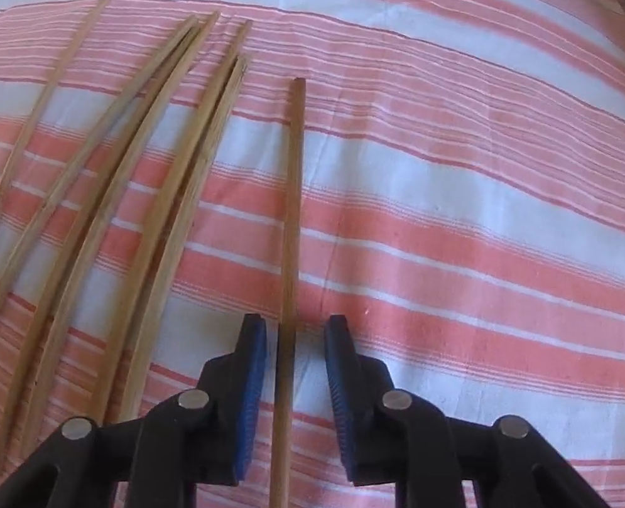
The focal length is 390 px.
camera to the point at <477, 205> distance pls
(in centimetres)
About 14.6 cm from the camera.

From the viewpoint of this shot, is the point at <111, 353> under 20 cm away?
Yes

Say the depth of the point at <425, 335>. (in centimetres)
12.7 cm from the camera.

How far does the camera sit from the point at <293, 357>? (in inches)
The depth is 4.9 in.

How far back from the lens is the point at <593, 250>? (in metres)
The point at <593, 250> sits about 0.141 m away.

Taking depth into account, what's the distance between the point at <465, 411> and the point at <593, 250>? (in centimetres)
Looks like 9.4 cm.

